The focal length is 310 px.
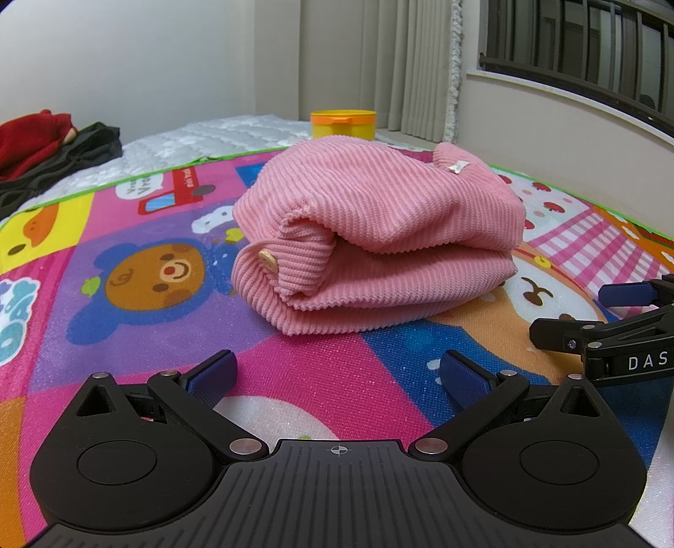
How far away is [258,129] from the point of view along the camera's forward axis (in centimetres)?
75.5

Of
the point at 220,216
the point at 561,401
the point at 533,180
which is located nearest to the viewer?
the point at 561,401

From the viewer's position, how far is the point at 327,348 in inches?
6.50

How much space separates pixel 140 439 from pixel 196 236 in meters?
0.220

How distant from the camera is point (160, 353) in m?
0.147

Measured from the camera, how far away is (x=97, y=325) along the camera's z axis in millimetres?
157

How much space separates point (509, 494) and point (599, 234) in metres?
0.387

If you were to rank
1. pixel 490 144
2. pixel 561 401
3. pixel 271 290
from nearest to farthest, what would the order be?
pixel 561 401
pixel 271 290
pixel 490 144

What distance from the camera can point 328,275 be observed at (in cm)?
15.5

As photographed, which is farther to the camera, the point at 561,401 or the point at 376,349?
the point at 376,349

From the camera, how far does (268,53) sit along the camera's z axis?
3.800 ft

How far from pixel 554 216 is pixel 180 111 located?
1434 mm

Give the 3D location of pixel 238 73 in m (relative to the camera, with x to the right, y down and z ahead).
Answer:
(-0.469, -0.970, 1.185)

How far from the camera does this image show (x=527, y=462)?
48mm

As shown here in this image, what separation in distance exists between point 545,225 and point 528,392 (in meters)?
0.290

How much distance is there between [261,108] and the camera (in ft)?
4.226

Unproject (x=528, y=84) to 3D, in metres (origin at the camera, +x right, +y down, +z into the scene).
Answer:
(0.890, -0.917, 1.060)

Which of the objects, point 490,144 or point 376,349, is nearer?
point 376,349

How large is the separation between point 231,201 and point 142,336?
0.191 meters

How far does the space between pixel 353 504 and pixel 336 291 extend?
11.6 centimetres

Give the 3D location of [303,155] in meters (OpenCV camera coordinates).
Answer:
(-0.024, -0.083, 0.198)

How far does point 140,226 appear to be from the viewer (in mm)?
264

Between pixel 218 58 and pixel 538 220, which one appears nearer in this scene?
pixel 538 220
